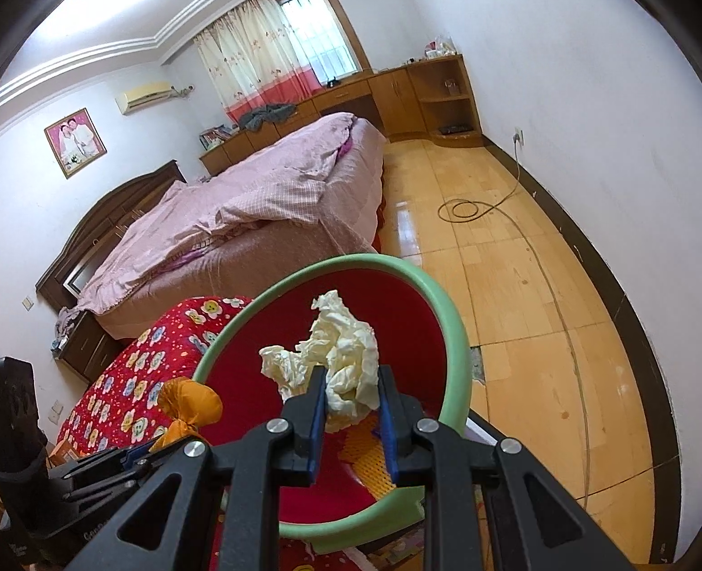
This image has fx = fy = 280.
<question>Tell me how far into the scene the point at column 559, row 154 sits, measured from the camera. Use m. Number only.</question>
<answer>0.779</answer>
<question>Looking at this photo, what's the depth of the point at column 208, row 158? Use m. Number only.</question>
<answer>3.035</answer>
<question>Quick check: how far is the point at column 440, row 202 from the point at column 162, row 444? Use m. Number only.</question>
<answer>1.553</answer>
